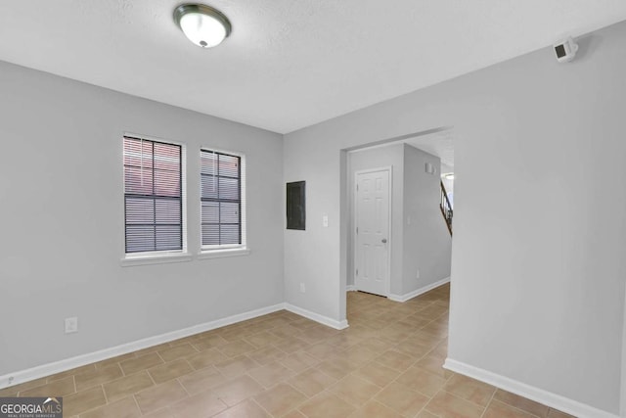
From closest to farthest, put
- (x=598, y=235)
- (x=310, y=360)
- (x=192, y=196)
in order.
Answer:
(x=598, y=235), (x=310, y=360), (x=192, y=196)

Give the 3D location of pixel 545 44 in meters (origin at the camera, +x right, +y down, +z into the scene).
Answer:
(1.67, -1.18, 2.03)

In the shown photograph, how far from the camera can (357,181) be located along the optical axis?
5.25 m

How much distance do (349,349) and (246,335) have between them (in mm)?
1199

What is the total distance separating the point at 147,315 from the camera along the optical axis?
2977mm

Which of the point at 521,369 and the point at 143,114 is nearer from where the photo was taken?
the point at 521,369

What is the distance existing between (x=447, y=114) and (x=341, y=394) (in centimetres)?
253

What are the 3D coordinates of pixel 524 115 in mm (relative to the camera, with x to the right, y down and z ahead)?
(1618, -718, 2162)

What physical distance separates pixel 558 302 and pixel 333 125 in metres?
2.75

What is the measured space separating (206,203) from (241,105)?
1.26 m

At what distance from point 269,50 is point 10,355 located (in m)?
3.18

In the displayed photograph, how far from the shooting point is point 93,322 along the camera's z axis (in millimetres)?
2662

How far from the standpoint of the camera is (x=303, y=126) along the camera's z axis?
153 inches

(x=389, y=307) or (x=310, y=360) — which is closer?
(x=310, y=360)

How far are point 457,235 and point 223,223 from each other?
2.71 meters

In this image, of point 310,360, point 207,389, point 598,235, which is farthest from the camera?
point 310,360

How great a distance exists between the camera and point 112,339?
109 inches

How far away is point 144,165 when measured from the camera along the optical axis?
303 cm

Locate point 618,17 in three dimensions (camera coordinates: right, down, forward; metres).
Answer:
(1.89, -1.18, 1.75)

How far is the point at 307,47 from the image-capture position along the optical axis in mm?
2039

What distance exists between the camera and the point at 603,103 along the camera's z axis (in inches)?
73.2

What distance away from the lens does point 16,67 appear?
2312mm
